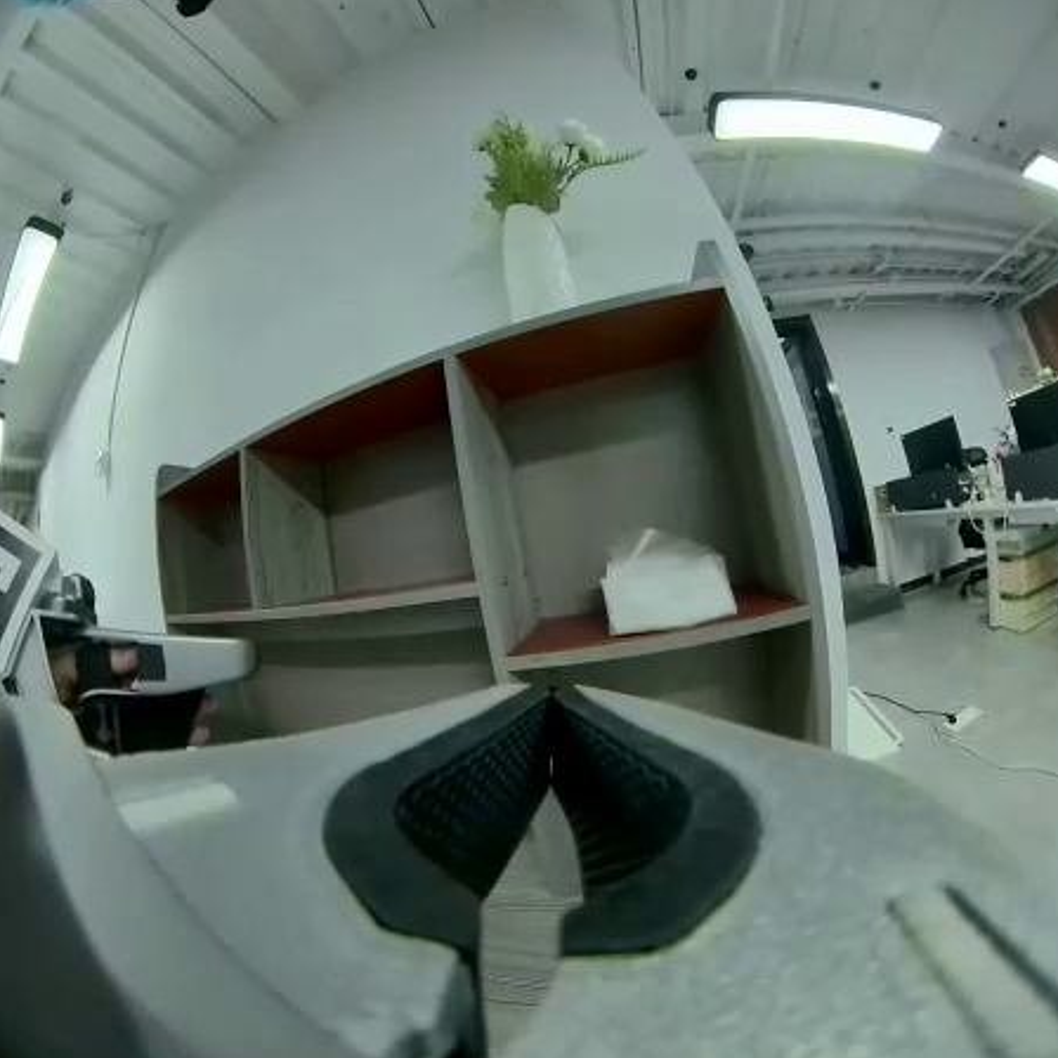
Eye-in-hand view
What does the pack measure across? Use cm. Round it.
10cm
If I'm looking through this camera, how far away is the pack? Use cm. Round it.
27cm
